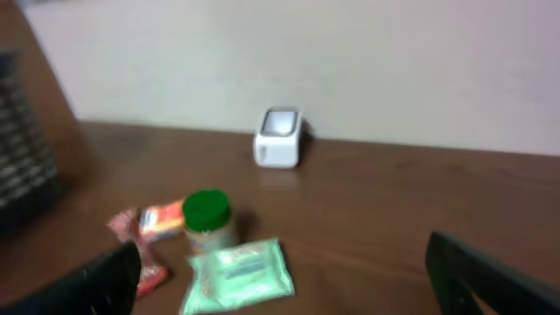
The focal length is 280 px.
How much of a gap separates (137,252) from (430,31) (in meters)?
0.55

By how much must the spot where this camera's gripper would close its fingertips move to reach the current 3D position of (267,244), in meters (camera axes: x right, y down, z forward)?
(-0.013, 0.080, 0.274)

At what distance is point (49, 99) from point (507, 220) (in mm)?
1170

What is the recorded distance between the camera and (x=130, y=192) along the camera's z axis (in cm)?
53.8

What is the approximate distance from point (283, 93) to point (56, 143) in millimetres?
643

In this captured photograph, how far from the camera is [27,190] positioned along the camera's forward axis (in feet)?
1.68

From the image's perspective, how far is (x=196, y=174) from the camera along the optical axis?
570 millimetres

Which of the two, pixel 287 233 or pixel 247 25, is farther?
pixel 247 25

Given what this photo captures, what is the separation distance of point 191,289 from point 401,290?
242mm

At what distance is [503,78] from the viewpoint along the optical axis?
0.48 m

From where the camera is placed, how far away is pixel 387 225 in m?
0.41

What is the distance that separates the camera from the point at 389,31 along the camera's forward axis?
500 mm

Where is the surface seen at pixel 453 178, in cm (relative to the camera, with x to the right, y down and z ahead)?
(30.1, 3.7, 48.1)

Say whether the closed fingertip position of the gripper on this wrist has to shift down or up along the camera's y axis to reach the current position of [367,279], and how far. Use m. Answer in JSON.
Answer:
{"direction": "down", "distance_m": 0.114}

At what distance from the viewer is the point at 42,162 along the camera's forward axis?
0.53 m

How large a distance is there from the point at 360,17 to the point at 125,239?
535 millimetres

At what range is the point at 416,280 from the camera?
333 millimetres

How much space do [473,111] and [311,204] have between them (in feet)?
1.16

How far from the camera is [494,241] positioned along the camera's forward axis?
36.8 centimetres

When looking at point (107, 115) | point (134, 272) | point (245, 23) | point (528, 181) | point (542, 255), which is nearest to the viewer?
point (134, 272)

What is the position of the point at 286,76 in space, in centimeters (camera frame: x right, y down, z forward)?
(2.0, -17.3, 61.4)

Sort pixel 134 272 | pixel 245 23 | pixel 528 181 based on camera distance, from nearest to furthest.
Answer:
pixel 134 272 < pixel 528 181 < pixel 245 23

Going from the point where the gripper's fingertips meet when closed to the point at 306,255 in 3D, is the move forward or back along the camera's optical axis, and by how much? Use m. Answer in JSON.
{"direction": "forward", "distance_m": 0.285}

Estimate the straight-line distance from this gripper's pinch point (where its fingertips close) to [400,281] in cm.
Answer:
30.3

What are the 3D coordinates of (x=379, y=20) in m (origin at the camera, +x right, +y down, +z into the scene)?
(0.180, -0.240, 0.498)

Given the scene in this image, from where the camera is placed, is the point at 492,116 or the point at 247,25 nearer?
the point at 492,116
